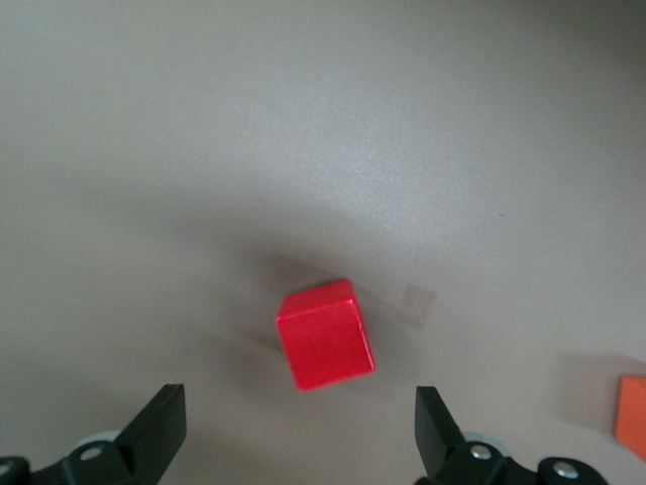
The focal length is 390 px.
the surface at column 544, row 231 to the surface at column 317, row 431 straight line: 0.223 meters
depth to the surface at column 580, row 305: 0.284 meters
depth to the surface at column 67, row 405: 0.294 meters
